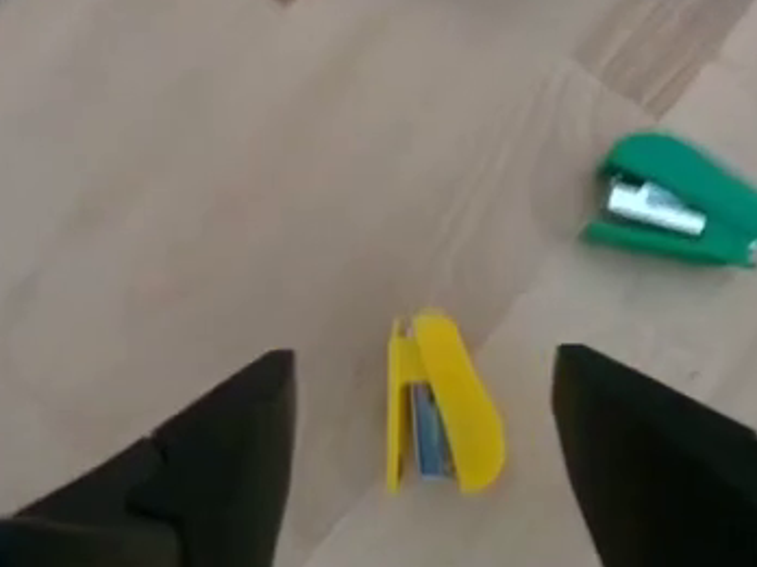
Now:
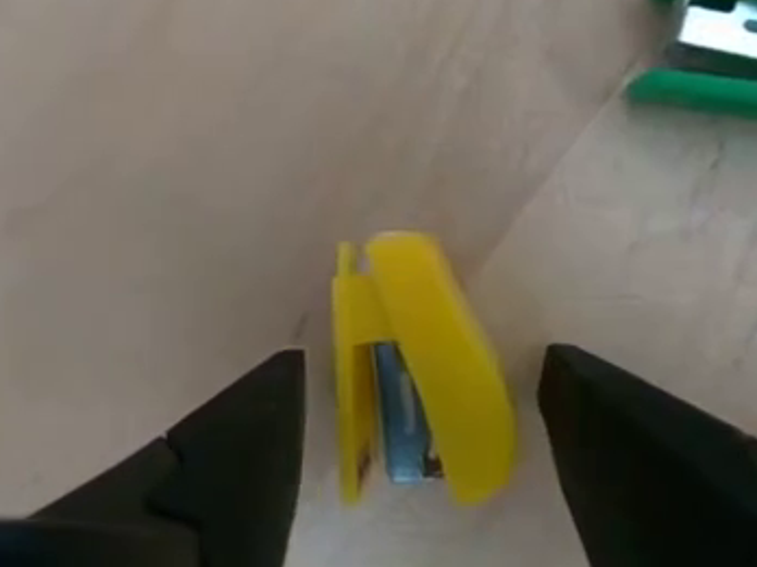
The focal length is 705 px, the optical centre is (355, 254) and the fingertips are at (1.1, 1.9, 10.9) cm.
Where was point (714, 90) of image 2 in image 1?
[631, 236]
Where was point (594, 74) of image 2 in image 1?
[559, 221]
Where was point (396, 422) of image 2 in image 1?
[426, 437]
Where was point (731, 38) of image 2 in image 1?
[641, 205]
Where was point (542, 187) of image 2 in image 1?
[527, 291]
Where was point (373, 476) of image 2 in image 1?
[408, 475]
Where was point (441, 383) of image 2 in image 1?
[457, 411]
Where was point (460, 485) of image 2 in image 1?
[469, 476]
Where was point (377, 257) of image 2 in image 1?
[418, 326]
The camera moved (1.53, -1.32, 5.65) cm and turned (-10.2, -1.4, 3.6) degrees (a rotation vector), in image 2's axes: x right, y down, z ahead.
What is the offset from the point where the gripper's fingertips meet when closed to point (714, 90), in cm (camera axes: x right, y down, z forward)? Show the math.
In image 1: (631, 236)
Lens distortion: small
Corrected for the turn = (631, 236) rotated by (10.2, 1.4, -3.6) degrees = (652, 89)
Disparity in x = 652 - 714 = -62 px
Pixels from centre = 652 - 355 = 297 px
Depth = (focal length * move right - pixels from centre * move ahead) / disparity = (705 * 1.53 - 297 * 5.65) / (-62) = (1078.65 - 1678.05) / (-62) = -599.4 / (-62) = 9.7 cm
Right of the camera = (x - centre x) * depth / focal length = (714 - 355) * 9.7 / 705 = 4.9 cm
Down from the camera = (y - centre y) * depth / focal length = (90 - 254) * 9.7 / 705 = -2.3 cm
Offset = (right, down, depth) - fingertips = (4.9, -2.3, 9.7) - (1.1, 1.9, 10.9) = (3.8, -4.2, -1.2) cm
Would closing now pinch that exact spot? no
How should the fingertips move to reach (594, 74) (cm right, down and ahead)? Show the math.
In image 1: (559, 221)
Lens distortion: small, but the point shifts too little to triangulate reliably
Depth by eye: about 10.9 cm
Right of the camera = (x - centre x) * depth / focal length = (594 - 355) * 10.9 / 705 = 3.7 cm
Down from the camera = (y - centre y) * depth / focal length = (74 - 254) * 10.9 / 705 = -2.8 cm
Offset = (right, down, depth) - fingertips = (3.7, -2.8, 10.9) - (1.1, 1.9, 10.9) = (2.6, -4.7, 0.0) cm
Would closing now pinch that exact spot? no
